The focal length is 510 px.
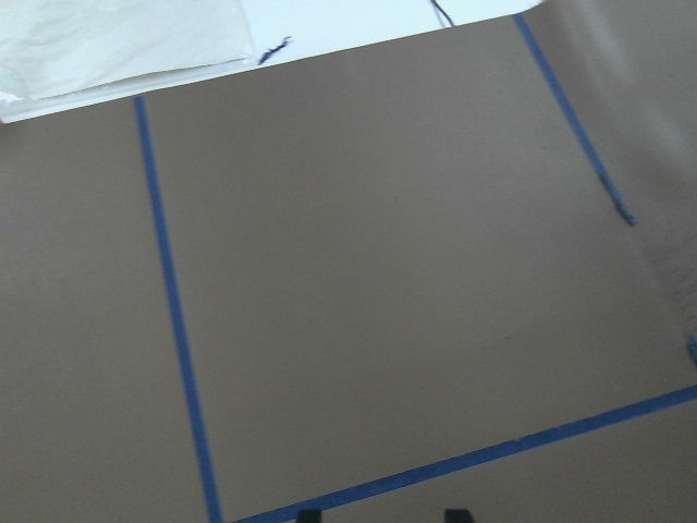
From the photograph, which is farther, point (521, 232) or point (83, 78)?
point (83, 78)

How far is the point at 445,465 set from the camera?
0.389 metres

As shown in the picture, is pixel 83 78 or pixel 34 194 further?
pixel 83 78

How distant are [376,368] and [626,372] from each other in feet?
0.665

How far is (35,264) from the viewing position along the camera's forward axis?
1.479 ft

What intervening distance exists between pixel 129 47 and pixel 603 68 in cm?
49.0

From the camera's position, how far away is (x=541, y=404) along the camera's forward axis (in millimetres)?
403

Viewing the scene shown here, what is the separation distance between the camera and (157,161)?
483 millimetres

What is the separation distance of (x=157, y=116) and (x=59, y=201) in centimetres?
12.2

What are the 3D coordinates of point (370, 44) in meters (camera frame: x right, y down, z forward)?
(0.022, -0.228, 0.523)

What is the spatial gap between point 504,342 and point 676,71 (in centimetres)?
34.2

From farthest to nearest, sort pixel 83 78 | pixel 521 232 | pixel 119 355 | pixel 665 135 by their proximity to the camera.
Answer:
pixel 83 78, pixel 665 135, pixel 521 232, pixel 119 355

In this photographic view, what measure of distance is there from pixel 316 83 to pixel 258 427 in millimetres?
333

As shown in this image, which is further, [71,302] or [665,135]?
[665,135]

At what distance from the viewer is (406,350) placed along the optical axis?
16.51 inches

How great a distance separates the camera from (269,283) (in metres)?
0.441

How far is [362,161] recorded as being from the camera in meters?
0.480

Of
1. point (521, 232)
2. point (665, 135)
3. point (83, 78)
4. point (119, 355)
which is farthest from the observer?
point (83, 78)

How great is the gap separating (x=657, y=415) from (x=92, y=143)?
55.4 cm

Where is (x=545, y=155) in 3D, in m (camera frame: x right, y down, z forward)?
(0.186, -0.103, 0.480)

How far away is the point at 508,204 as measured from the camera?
463 millimetres

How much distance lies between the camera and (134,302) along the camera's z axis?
0.437 meters

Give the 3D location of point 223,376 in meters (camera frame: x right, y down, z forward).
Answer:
(-0.103, 0.092, 0.415)
